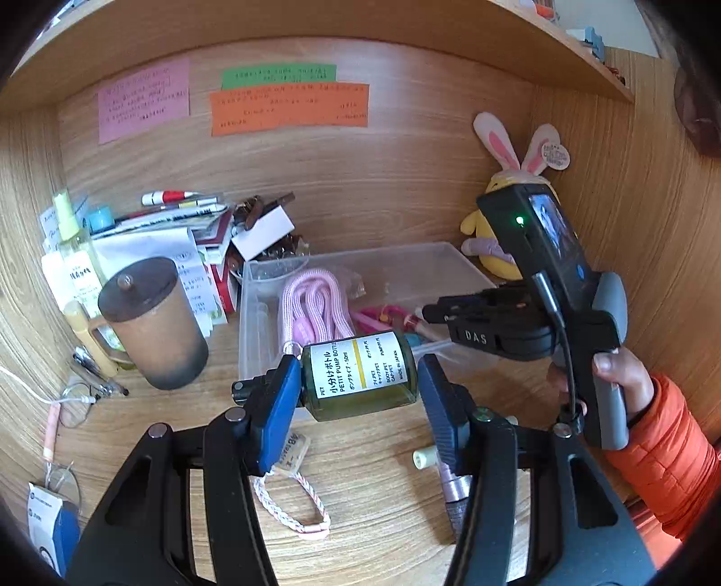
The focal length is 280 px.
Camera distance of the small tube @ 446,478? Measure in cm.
15.8 cm
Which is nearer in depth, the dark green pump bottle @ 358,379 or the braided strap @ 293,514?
the dark green pump bottle
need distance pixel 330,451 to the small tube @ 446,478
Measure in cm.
9.9 cm
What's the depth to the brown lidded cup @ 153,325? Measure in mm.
185 mm
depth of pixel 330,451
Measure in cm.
20.4 cm
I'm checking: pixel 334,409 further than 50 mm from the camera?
yes
